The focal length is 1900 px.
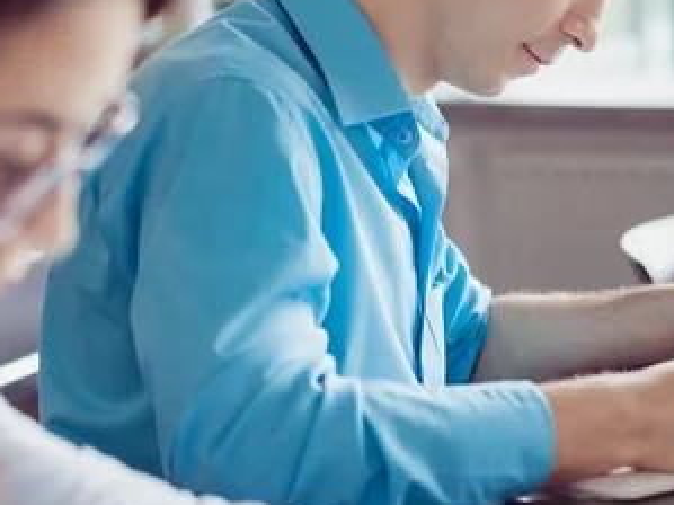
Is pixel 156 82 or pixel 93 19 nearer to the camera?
pixel 93 19

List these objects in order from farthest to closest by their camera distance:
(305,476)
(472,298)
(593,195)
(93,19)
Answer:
(593,195) → (472,298) → (305,476) → (93,19)

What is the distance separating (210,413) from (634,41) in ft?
9.94

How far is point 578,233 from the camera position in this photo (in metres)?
3.77

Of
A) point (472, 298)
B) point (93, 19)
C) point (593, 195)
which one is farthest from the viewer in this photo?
point (593, 195)

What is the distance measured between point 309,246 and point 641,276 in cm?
98

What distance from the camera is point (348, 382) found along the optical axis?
1234 millimetres

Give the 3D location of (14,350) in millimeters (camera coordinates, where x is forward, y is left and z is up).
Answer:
(1863, 312, -95)

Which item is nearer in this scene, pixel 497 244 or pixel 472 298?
pixel 472 298

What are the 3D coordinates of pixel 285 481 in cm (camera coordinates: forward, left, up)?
(121, 3, -14)

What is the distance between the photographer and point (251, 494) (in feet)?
4.01

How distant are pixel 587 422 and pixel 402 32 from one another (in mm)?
429

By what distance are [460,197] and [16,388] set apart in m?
2.47

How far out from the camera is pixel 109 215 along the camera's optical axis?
1372 millimetres

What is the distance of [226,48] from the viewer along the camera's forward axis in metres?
1.41

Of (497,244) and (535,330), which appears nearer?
(535,330)

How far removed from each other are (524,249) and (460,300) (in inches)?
81.2

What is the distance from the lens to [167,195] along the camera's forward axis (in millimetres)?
1303

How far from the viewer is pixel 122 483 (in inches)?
40.8

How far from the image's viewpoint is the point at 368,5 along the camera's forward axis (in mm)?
1560

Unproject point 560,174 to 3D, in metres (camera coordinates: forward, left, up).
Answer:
(3.78, -0.44, 0.15)

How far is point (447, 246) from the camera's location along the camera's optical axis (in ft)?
5.78

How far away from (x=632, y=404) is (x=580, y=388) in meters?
0.04
